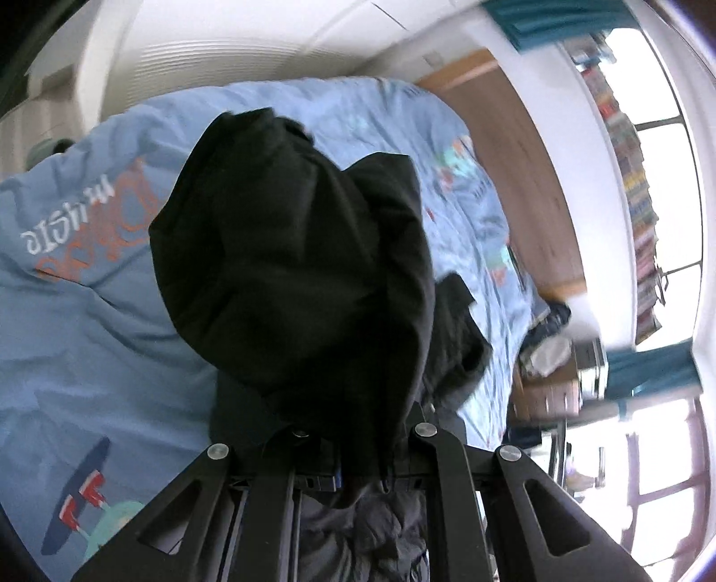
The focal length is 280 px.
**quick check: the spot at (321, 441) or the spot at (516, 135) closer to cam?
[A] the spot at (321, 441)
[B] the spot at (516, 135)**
A

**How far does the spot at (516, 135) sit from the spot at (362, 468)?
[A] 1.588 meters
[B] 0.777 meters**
A

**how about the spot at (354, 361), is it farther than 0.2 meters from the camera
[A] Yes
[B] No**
B

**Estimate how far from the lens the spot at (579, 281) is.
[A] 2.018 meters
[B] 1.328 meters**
B

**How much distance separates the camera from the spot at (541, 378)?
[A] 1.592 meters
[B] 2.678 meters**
A

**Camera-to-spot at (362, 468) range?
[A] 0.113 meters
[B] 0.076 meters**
B

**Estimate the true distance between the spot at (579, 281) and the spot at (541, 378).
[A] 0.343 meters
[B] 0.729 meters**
B

